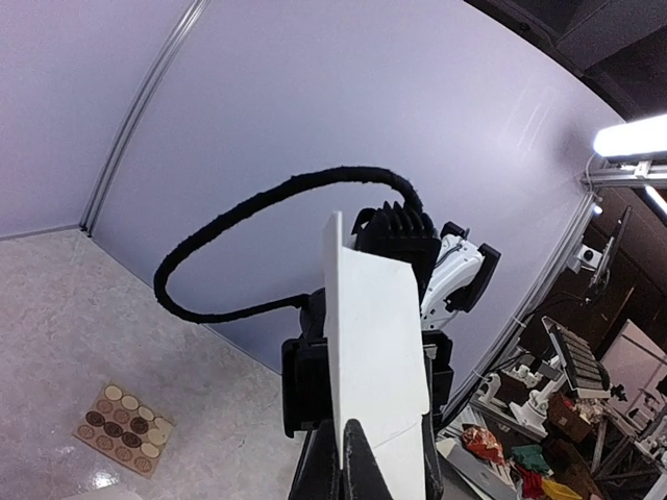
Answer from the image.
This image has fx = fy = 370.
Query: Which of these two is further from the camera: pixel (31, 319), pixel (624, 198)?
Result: Pixel (624, 198)
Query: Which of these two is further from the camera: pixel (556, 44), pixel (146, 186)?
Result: Pixel (556, 44)
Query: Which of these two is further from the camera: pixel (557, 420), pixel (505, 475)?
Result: Pixel (557, 420)
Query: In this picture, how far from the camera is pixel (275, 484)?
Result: 46.2 cm
